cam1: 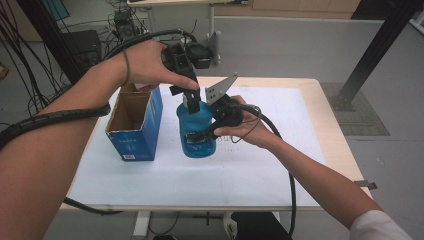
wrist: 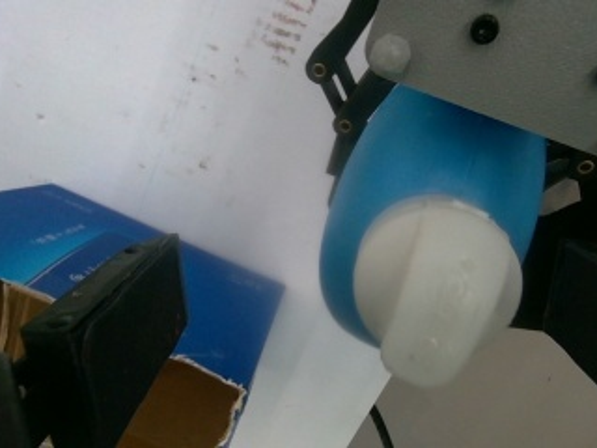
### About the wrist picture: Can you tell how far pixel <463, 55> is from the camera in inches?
3.2 inches

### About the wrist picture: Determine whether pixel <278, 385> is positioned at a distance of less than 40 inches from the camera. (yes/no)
Yes

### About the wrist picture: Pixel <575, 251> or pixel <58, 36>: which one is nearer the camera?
Pixel <575, 251>

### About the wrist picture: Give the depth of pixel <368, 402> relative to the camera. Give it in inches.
16.6 inches

